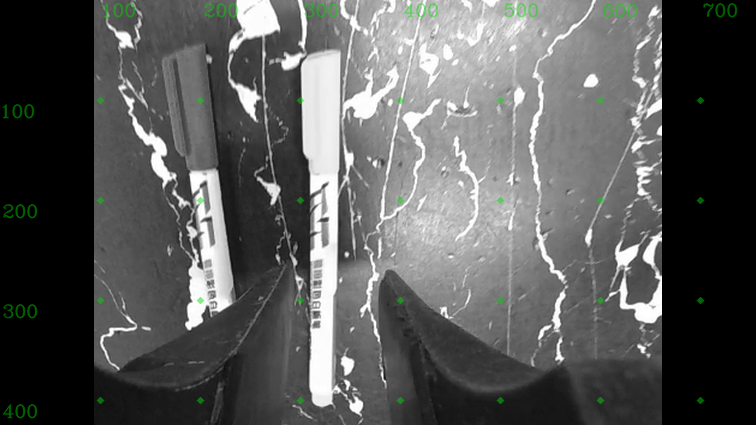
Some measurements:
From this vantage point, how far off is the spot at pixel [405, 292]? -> Measured from the camera, the spot at pixel [405, 292] is 0.120 metres away.
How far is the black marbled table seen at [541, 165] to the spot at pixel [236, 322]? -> The 3D distance between the black marbled table seen at [541, 165] and the spot at pixel [236, 322] comes to 0.134 metres.
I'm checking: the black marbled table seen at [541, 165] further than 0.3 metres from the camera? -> No
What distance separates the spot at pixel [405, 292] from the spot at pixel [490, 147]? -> distance from the spot at pixel [405, 292] to the spot at pixel [490, 147] is roughly 0.082 metres
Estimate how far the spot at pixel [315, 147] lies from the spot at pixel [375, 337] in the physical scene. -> The distance separating the spot at pixel [375, 337] and the spot at pixel [315, 147] is roughly 0.087 metres.
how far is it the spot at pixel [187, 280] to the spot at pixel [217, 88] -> A straight line from the spot at pixel [187, 280] to the spot at pixel [217, 88] would be 0.076 metres long.
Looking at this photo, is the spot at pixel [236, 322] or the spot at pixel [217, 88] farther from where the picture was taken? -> In terms of distance to the camera, between the spot at pixel [236, 322] and the spot at pixel [217, 88] the larger belongs to the spot at pixel [217, 88].
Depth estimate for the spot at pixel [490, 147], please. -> Measured from the camera, the spot at pixel [490, 147] is 0.179 metres away.
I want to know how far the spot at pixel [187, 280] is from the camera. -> The range from the camera to the spot at pixel [187, 280] is 0.181 metres.
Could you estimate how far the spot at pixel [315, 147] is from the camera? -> In camera coordinates, the spot at pixel [315, 147] has a depth of 0.160 metres.
